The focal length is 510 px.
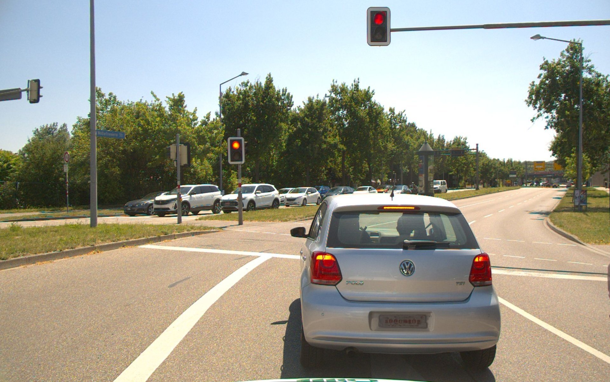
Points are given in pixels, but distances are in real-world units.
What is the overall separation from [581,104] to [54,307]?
31.3 m

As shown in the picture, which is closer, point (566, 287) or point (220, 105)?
point (566, 287)

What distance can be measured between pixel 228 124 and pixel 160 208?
17.4m

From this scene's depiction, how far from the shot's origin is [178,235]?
14948mm

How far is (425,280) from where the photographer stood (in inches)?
154

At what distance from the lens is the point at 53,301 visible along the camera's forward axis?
6.85 m

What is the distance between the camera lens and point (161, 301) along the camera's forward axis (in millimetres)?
6783

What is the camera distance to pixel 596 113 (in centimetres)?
3288

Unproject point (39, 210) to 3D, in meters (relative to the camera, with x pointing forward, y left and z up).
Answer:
(33.14, 17.50, -1.38)

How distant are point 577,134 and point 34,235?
30.7 metres

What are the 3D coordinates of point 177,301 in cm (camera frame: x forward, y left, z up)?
(691, 179, -146)

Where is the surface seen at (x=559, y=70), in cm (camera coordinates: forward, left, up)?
(3470, -1691, 754)

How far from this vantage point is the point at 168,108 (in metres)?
37.8

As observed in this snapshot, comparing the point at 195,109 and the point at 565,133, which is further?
the point at 195,109

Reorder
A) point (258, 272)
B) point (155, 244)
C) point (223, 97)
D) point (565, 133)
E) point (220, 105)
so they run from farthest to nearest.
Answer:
1. point (223, 97)
2. point (220, 105)
3. point (565, 133)
4. point (155, 244)
5. point (258, 272)

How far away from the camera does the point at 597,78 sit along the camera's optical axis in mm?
33075

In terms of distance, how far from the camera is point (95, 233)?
44.2ft

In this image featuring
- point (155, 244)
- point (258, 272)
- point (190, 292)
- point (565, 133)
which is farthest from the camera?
point (565, 133)

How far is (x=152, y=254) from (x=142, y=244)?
1955 mm

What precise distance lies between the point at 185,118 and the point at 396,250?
3437cm

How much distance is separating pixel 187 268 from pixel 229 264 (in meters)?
0.82

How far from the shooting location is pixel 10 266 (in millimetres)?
9437
